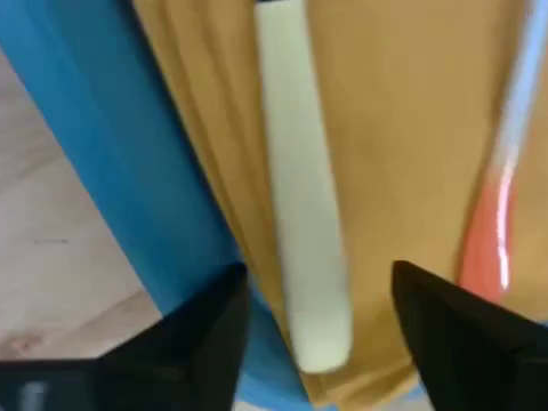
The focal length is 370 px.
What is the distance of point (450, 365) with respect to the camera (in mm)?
74

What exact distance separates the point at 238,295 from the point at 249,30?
59 mm

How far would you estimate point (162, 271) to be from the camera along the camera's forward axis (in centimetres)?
9.3

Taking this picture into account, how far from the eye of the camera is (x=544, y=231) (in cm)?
13.2

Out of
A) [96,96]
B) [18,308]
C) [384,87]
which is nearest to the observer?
[96,96]

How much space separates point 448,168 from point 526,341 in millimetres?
67

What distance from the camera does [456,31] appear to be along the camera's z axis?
0.096 meters

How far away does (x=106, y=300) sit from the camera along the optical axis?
0.123 m

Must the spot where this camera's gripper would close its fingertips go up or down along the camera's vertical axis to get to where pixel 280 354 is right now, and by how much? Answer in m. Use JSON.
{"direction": "down", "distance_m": 0.029}

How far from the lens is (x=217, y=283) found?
3.59 inches

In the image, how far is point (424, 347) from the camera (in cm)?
8.5

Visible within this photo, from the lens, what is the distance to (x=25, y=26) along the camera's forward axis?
0.063 m

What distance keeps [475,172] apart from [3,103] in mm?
134

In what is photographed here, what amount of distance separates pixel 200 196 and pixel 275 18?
0.150ft

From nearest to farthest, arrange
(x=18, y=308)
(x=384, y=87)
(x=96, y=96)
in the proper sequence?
(x=96, y=96) < (x=384, y=87) < (x=18, y=308)

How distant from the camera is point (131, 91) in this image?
0.076 meters

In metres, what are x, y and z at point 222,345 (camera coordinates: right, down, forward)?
(-0.011, 0.029, 0.076)

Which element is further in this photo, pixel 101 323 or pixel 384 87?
pixel 101 323

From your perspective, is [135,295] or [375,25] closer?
[375,25]

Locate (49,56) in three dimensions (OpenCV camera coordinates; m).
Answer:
(-0.039, -0.026, 0.064)

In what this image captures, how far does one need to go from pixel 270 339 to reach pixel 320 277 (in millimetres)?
32

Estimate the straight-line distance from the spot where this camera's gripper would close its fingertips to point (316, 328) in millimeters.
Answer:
16

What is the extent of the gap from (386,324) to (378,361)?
1.4 cm

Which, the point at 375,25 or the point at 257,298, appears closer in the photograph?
the point at 375,25

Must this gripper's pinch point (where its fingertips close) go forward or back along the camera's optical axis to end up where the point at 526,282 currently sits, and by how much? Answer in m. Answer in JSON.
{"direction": "forward", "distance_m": 0.030}

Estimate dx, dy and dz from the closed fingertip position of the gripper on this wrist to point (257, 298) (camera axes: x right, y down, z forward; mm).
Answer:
(-18, 8, 3)

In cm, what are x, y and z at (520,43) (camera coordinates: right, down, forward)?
(6.9, -4.6, 10.2)
